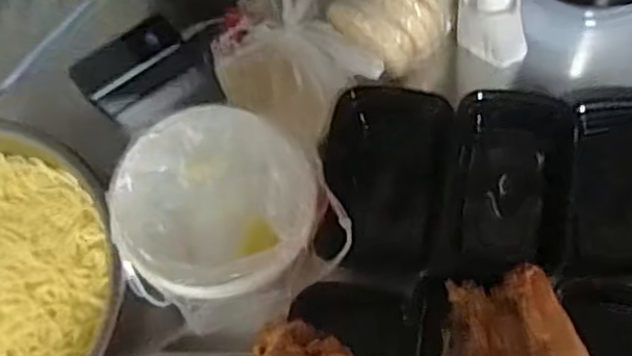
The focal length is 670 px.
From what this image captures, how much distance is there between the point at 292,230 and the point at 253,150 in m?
0.092

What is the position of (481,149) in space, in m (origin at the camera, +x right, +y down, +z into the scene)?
(0.207, -0.036, 0.813)

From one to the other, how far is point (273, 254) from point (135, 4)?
1.747 feet

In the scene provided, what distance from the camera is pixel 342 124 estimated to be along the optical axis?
89.5cm

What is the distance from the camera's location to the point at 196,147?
0.718m

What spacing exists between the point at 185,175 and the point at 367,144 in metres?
0.260

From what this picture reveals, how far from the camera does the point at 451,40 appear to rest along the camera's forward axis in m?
0.903

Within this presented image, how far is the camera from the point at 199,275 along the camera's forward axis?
67.4 cm

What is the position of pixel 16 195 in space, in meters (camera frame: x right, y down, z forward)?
(-0.321, 0.022, 0.833)

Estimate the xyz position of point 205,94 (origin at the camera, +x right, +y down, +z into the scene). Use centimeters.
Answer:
(-13.9, -11.1, 97.0)

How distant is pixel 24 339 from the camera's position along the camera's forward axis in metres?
0.790

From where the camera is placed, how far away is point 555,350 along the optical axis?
0.570 meters

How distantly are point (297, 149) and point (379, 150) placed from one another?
0.749 feet

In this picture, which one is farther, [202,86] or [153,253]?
[202,86]

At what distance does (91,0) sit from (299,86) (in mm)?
369

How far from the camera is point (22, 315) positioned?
2.587 feet

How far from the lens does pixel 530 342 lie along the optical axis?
585 mm

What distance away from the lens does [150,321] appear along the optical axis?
924 millimetres

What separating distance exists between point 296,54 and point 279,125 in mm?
82
